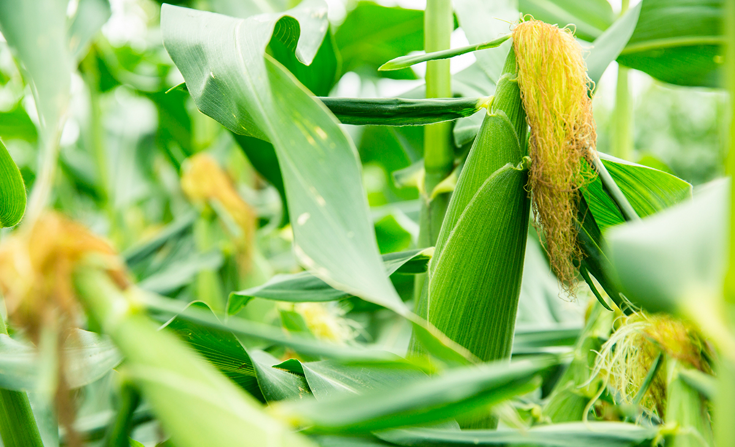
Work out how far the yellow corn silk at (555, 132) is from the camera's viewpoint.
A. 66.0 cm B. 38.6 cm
B
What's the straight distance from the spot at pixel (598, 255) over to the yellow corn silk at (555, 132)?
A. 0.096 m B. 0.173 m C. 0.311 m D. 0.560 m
A
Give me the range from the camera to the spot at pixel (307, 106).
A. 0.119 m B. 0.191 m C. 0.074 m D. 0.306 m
D
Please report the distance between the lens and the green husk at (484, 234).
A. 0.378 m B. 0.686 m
A
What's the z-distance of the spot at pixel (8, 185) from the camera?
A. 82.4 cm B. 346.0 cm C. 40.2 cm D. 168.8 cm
C
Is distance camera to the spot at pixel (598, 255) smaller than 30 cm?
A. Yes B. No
B
